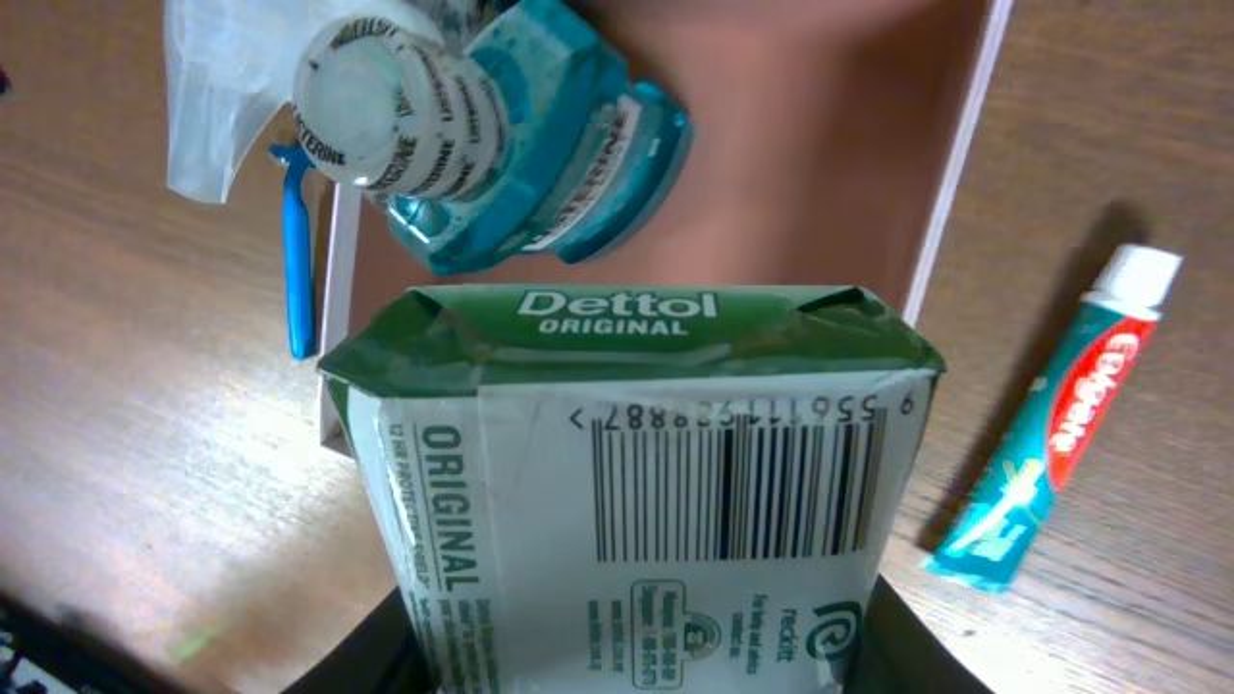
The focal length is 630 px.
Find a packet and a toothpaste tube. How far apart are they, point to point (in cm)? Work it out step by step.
Packet: pixel (637, 444), depth ≈ 5.4 cm
Toothpaste tube: pixel (1030, 469), depth ≈ 23.4 cm
Offset across the image ≈ 16.0 cm
Depth offset = 23.4 - 5.4 = 18.0 cm
Distance = sqrt(offset across the image^2 + depth offset^2) = sqrt(16.0^2 + 18.0^2) = 24.1 cm
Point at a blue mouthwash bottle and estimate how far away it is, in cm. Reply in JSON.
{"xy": [504, 141], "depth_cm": 14.3}
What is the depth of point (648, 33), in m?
0.266
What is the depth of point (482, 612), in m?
0.063
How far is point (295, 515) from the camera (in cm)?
37.6
